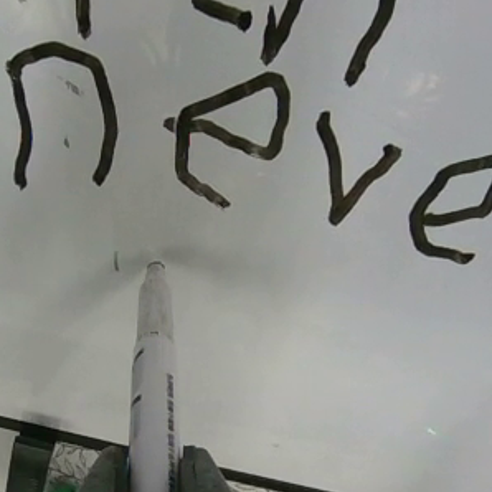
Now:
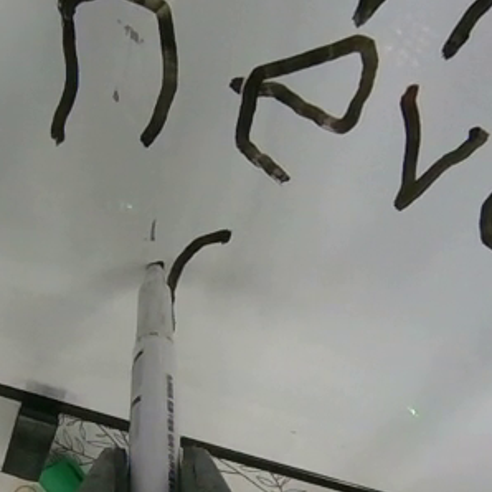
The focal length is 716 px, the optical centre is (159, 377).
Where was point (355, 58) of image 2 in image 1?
[269, 92]
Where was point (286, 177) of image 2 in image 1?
[226, 203]
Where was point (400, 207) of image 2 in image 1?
[334, 222]
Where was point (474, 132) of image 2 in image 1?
[388, 149]
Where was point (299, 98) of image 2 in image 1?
[226, 131]
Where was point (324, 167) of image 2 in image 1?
[259, 191]
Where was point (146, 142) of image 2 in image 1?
[98, 182]
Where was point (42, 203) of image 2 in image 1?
[14, 245]
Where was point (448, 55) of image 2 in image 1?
[350, 83]
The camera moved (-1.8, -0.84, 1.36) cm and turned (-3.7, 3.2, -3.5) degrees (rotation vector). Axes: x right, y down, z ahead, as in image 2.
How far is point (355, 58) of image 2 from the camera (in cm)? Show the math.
In image 1: (269, 92)
Lens distortion: small
Without the rotation = (269, 92) rotated by (3.7, -3.2, 3.5) degrees = (250, 46)
Disparity in x = 250 - 355 = -105 px
Pixels from centre = 250 - 159 = 91 px
Depth = (focal length * move right - pixels from centre * move ahead) / disparity = (716 * (-1.8) - 91 * 1.36) / (-105) = (-1288.8 - 123.76) / (-105) = -1412.56 / (-105) = 13.5 cm
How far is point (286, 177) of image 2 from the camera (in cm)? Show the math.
In image 1: (226, 203)
Lens distortion: small
Without the rotation = (226, 203) rotated by (3.7, -3.2, 3.5) degrees = (199, 157)
Disparity in x = 199 - 286 = -87 px
Pixels from centre = 199 - 159 = 40 px
Depth = (focal length * move right - pixels from centre * move ahead) / disparity = (716 * (-1.8) - 40 * 1.36) / (-87) = (-1288.8 - 54.4) / (-87) = -1343.2 / (-87) = 15.4 cm
